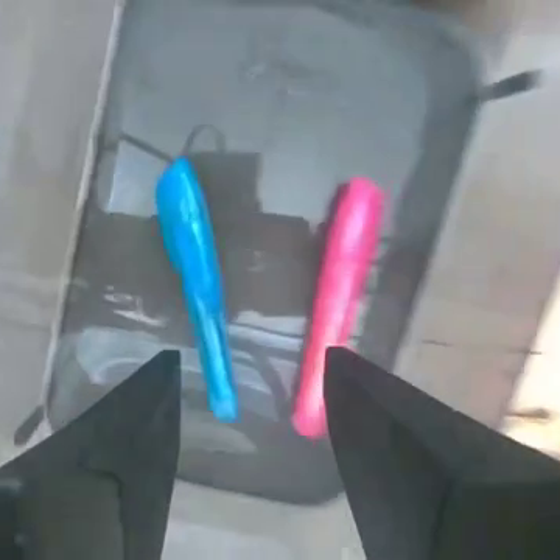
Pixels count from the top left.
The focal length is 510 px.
tool tip to the blue marker near (195, 283) along axis: 0.057 metres
gap fingertips the pink marker near (336, 296): 0.070 metres
gripper lateral delta to the blue marker near (195, 283): Left by 0.015 metres
